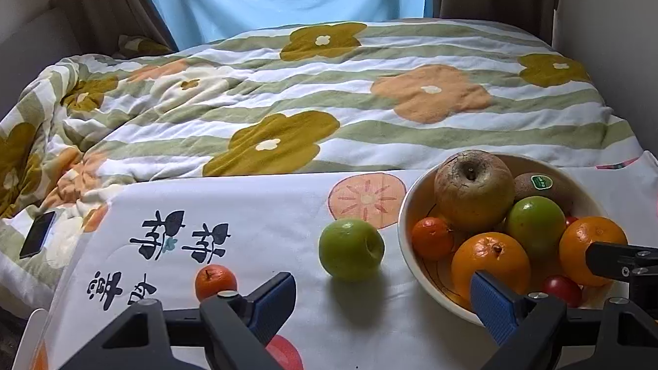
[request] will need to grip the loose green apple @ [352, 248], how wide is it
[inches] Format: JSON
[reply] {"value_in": 2.1}
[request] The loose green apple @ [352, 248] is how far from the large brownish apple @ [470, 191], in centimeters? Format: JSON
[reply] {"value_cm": 10.7}
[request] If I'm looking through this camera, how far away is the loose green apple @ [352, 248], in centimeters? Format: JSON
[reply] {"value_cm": 28.6}
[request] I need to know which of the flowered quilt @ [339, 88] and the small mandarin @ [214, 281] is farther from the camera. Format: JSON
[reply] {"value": "flowered quilt"}
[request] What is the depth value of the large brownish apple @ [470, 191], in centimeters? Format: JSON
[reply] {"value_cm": 29.8}
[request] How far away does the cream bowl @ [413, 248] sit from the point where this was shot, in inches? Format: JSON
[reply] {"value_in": 12.0}
